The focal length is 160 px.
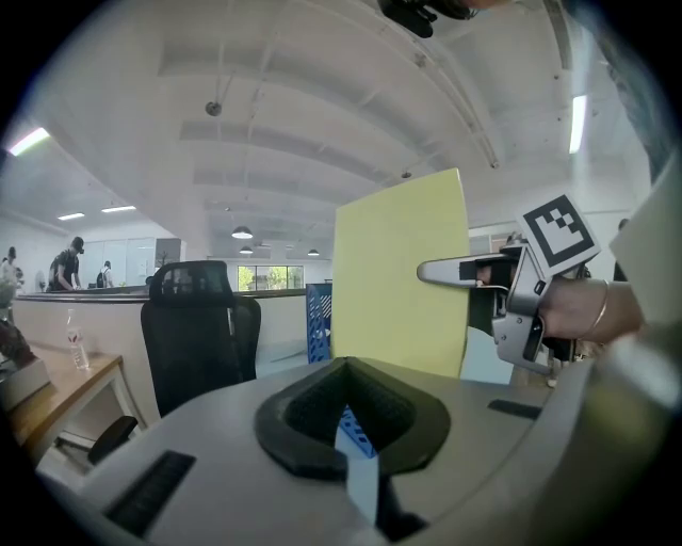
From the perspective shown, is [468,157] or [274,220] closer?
[468,157]

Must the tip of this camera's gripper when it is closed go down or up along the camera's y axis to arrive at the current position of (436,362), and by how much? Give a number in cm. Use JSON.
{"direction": "down", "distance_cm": 5.9}

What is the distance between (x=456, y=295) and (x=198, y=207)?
5766 millimetres

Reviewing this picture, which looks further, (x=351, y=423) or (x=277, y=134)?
(x=277, y=134)

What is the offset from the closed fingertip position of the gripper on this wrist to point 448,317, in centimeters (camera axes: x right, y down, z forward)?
(11.9, -0.2, 6.0)

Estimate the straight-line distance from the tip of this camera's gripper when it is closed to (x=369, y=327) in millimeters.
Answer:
148

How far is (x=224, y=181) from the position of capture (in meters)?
3.103

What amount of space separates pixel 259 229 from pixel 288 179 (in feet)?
8.347

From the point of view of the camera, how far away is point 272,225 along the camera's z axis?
5.233 m

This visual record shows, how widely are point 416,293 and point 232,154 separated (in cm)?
409.8

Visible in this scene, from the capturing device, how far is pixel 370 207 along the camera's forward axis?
10.46 inches

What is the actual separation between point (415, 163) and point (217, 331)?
407.1 cm

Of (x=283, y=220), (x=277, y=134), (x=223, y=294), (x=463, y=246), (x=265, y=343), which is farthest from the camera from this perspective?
(x=283, y=220)

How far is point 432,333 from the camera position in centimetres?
18.3

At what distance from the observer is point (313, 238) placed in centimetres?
652.7

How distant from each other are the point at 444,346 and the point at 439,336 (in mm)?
14

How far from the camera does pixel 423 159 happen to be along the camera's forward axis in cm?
259.9

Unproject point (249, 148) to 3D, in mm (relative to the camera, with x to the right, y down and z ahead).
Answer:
(-1833, -2497, 2457)

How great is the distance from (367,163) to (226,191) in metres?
3.624

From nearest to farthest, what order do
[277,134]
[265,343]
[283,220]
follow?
[265,343]
[277,134]
[283,220]

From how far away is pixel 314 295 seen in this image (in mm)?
388

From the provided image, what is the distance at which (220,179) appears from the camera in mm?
3009

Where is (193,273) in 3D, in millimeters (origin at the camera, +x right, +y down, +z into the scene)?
(-571, -2, 488)

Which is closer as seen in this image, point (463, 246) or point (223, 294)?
point (463, 246)

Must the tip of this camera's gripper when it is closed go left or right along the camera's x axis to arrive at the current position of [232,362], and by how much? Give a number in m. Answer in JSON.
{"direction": "left", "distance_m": 0.457}

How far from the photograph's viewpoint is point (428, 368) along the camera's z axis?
17.9 cm

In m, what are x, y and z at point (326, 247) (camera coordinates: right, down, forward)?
(-0.669, -1.131, 6.848)
